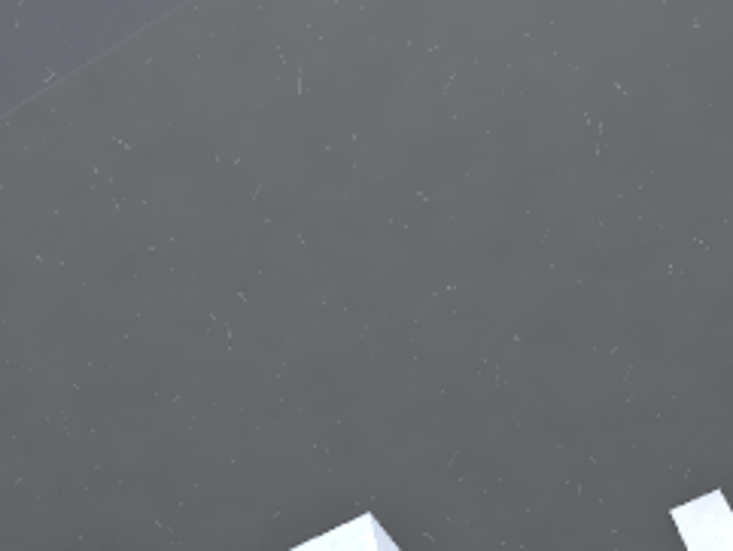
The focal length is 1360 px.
Q1. Distance to the spot at pixel [661, 534] exceeds distance to the spot at pixel [4, 235] by how much, in metres?
A1. around 0.39 m

Q2. The spot at pixel [472, 312] further away than the spot at pixel [180, 25]? (yes/no)
A2. yes

Q3. camera to the spot at pixel [564, 315] distance pls
(Unit: metres)
A3. around 1.61 m

Q4. Let me check the distance from the spot at pixel [4, 235] to the spot at pixel [661, 534]. (Unit: metres)
A4. around 0.94 m

